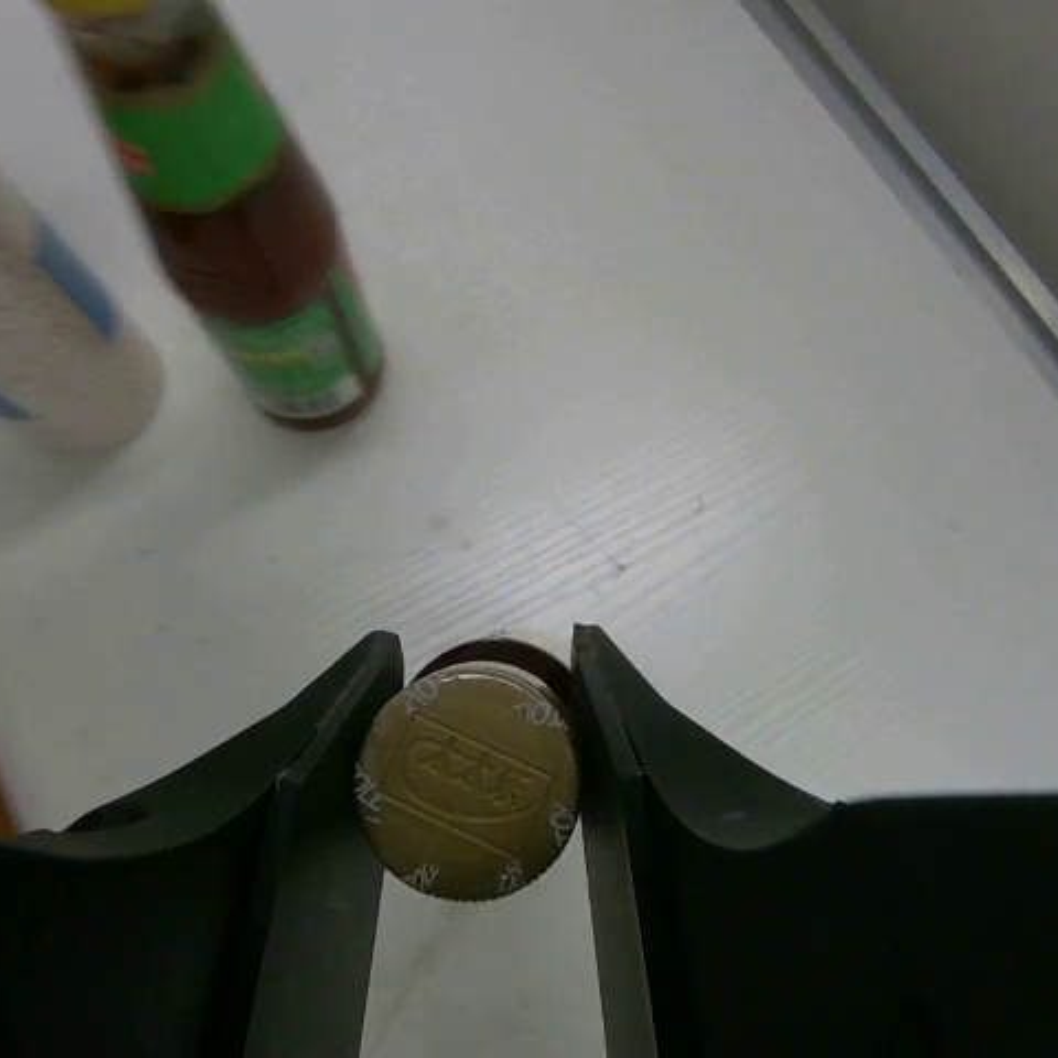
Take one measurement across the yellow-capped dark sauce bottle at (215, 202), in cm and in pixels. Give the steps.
Actual span ≈ 4.4 cm
Endpoints: (150, 235), (308, 156)
Span in the image = √((308 − 150)² + (235 − 156)²) = 177 px
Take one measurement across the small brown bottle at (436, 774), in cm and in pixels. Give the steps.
Actual span ≈ 2.7 cm
Endpoints: (353, 782), (581, 761)
Span in the image = √((581 − 353)² + (782 − 761)²) = 229 px
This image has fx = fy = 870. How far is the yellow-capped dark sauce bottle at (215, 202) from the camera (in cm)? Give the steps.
Depth = focal length × actual span ÷ span in the image = 870 × 4.4 ÷ 177 = 21.6 cm
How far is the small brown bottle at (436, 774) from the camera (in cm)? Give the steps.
Depth = focal length × actual span ÷ span in the image = 870 × 2.7 ÷ 229 = 10.3 cm
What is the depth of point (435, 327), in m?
0.338
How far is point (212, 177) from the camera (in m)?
0.199
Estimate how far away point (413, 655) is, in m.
0.303
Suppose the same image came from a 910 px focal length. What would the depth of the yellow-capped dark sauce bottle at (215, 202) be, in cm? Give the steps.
Depth = focal length × actual span ÷ span in the image = 910 × 4.4 ÷ 177 = 22.6 cm
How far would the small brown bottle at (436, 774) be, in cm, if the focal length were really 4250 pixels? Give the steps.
Depth = focal length × actual span ÷ span in the image = 4250 × 2.7 ÷ 229 = 50.1 cm
